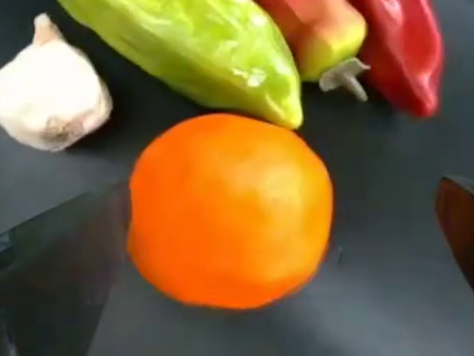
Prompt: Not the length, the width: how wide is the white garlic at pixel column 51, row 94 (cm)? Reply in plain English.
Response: The white garlic at pixel column 51, row 94 is roughly 4.5 cm across.

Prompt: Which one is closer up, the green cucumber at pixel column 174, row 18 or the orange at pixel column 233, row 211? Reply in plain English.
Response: Out of the green cucumber at pixel column 174, row 18 and the orange at pixel column 233, row 211, closest to the camera is the orange.

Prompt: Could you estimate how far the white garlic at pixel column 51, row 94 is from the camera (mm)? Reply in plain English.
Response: The range from the camera to the white garlic at pixel column 51, row 94 is 164 mm.

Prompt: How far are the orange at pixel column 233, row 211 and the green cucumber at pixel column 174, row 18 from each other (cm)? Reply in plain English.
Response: Between the orange at pixel column 233, row 211 and the green cucumber at pixel column 174, row 18, the distance is 7.9 cm.

